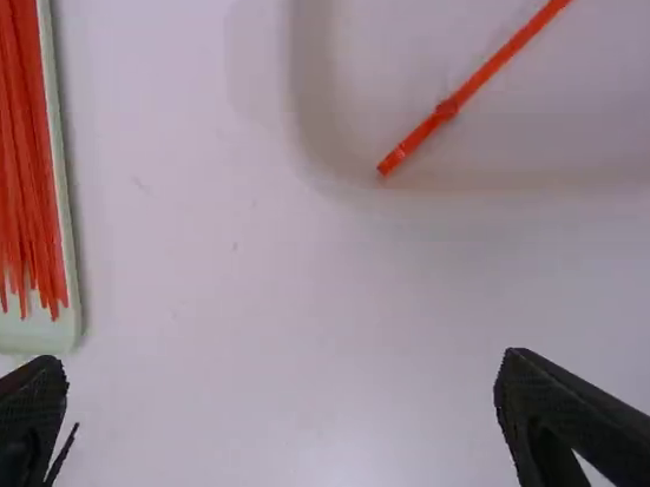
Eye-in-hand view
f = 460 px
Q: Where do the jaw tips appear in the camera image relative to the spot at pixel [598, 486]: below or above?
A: In the camera image, the jaw tips are above the spot at pixel [598, 486].
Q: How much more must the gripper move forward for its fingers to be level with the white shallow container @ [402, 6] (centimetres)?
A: Close to 17.4 cm.
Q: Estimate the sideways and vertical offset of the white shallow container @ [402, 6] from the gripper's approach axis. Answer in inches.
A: It's 2.3 in right and 2.5 in up.
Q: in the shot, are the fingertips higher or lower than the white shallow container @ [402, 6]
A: The fingertips are lower in the shot.
